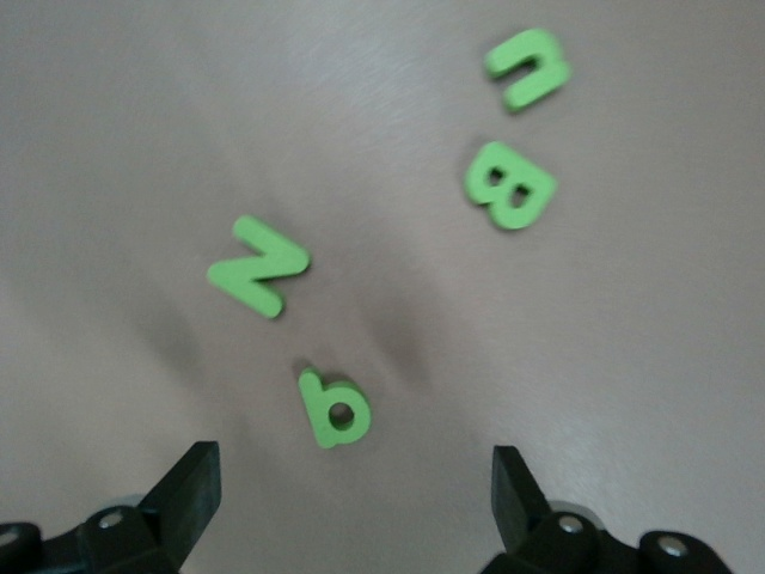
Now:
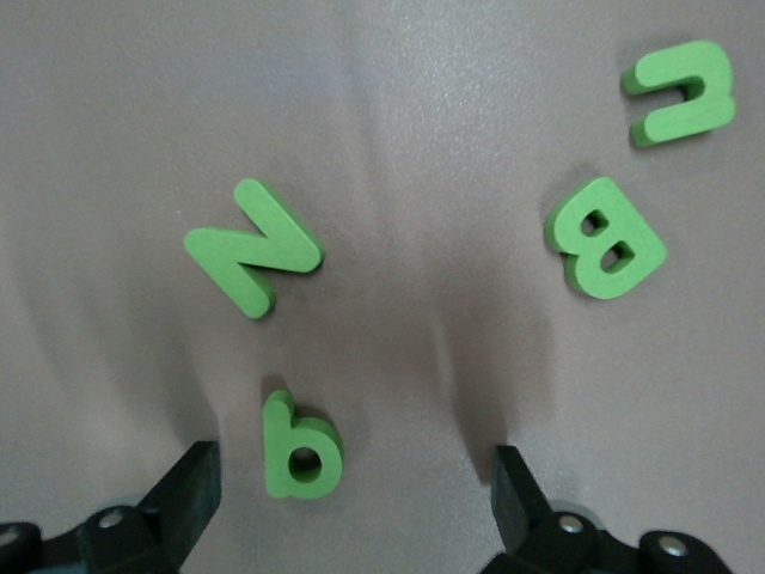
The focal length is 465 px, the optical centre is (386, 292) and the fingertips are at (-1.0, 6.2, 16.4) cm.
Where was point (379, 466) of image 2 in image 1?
[399, 404]
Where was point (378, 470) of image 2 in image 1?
[398, 408]
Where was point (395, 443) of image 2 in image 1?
[404, 382]
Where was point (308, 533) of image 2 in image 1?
[359, 472]
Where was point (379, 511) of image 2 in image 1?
[408, 438]
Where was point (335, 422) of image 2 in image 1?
[355, 380]
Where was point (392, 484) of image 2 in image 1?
[413, 416]
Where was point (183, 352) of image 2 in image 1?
[228, 359]
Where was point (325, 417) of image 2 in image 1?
[347, 378]
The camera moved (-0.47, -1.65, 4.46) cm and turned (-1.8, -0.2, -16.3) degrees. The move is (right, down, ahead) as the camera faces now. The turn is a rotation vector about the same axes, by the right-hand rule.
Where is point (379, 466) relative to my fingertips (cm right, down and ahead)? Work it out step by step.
Same point in image 1: (399, 404)
Lens distortion: small
Corrected for the turn = (399, 404) rotated by (1.8, 0.2, 16.3) degrees = (371, 388)
Parallax in y = 388 - 466 = -78 px
Pixels from centre = 388 - 292 = 96 px
Depth = (focal length * move down - pixels from centre * move ahead) / parallax = (465 * (-1.65) - 96 * 4.46) / (-78) = (-767.25 - 428.16) / (-78) = -1195.41 / (-78) = 15.3 cm
Right of the camera = (x - centre x) * depth / focal length = (379 - 386) * 15.3 / 465 = -0.2 cm
Down from the camera = (y - centre y) * depth / focal length = (466 - 292) * 15.3 / 465 = 5.7 cm
From the fingertips = (right, down, depth) - fingertips = (-0.2, 5.7, 15.3) - (-1.0, 6.2, 16.4) = (0.8, -0.5, -1.1) cm
Between the fingers? yes
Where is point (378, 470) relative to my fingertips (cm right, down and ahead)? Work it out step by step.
Same point in image 1: (398, 408)
Lens distortion: small
Corrected for the turn = (398, 408) rotated by (1.8, 0.2, 16.3) degrees = (369, 392)
Parallax in y = 392 - 470 = -78 px
Pixels from centre = 392 - 292 = 100 px
Depth = (focal length * move down - pixels from centre * move ahead) / parallax = (465 * (-1.65) - 100 * 4.46) / (-78) = (-767.25 - 446) / (-78) = -1213.25 / (-78) = 15.6 cm
Right of the camera = (x - centre x) * depth / focal length = (378 - 386) * 15.6 / 465 = -0.3 cm
Down from the camera = (y - centre y) * depth / focal length = (470 - 292) * 15.6 / 465 = 6.0 cm
From the fingertips = (right, down, depth) - fingertips = (-0.3, 6.0, 15.6) - (-1.0, 6.2, 16.4) = (0.7, -0.2, -0.8) cm
Between the fingers? yes
